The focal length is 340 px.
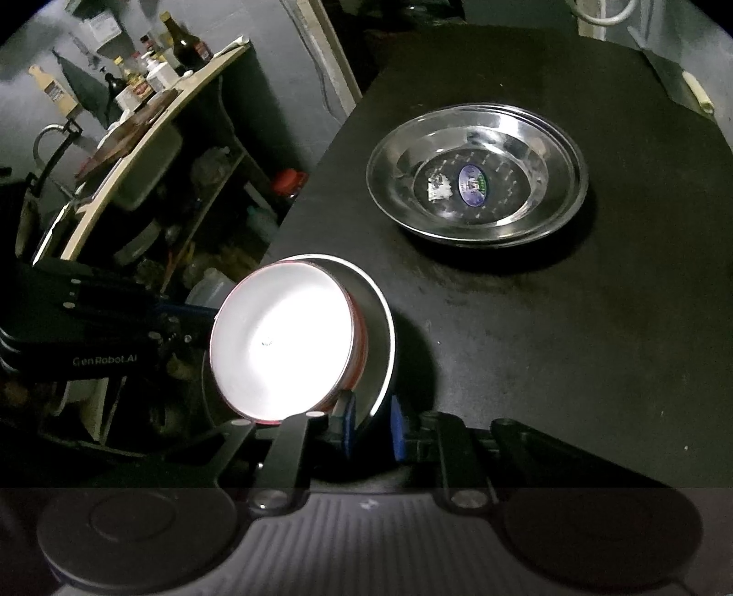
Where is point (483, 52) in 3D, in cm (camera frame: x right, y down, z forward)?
(15.8, -38.4, 36.0)

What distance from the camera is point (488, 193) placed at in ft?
0.799

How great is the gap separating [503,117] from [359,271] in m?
0.212

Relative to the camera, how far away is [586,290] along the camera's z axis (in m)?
0.200

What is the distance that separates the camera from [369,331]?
0.538ft

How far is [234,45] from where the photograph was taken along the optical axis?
0.749 metres

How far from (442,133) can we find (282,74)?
934 millimetres

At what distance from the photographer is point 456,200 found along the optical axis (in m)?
0.249

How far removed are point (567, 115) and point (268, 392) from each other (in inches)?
14.75

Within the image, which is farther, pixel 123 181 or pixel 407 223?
pixel 123 181

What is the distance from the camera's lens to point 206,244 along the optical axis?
112.2cm

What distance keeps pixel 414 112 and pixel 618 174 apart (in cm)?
22.5

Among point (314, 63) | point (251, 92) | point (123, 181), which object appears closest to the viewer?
point (123, 181)

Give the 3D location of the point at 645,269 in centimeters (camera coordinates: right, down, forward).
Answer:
(20.0, -3.7, 19.0)

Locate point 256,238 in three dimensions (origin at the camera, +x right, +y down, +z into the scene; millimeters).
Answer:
(-476, -332, 1311)

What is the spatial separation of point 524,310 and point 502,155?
14.2 centimetres

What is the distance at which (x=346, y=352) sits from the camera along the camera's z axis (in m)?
0.152

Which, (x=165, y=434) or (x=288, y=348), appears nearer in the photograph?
(x=288, y=348)

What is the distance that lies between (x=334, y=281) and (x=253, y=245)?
49.57 inches

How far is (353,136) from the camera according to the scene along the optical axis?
33.8 centimetres

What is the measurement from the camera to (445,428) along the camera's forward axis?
87 millimetres

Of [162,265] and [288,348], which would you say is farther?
[162,265]

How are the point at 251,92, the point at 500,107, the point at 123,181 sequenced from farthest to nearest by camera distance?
the point at 251,92
the point at 123,181
the point at 500,107
